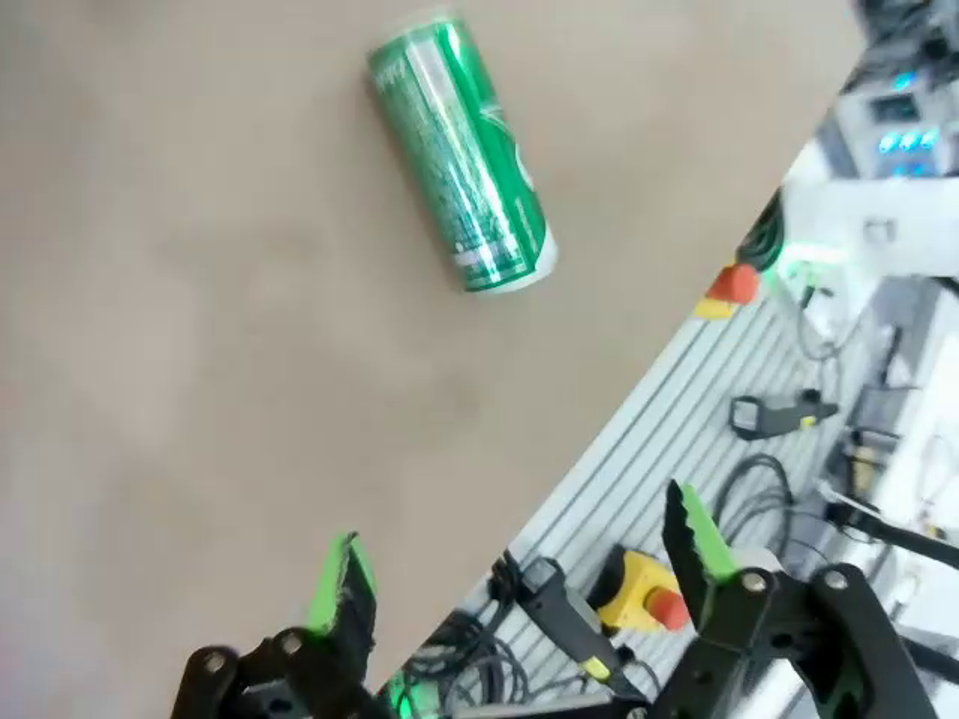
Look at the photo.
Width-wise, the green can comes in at 51 millimeters.
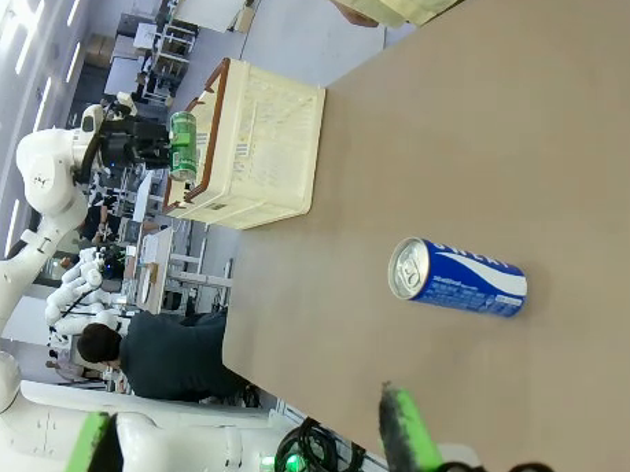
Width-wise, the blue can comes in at 50 millimeters.
